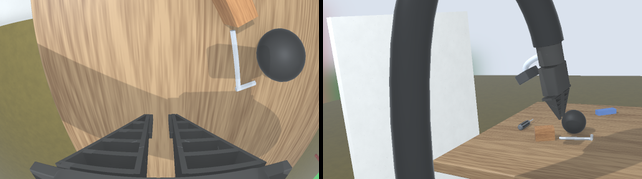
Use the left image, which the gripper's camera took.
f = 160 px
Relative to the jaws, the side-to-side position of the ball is 5 inches right.
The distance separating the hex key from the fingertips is 5 inches.
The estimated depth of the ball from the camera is 5 inches.
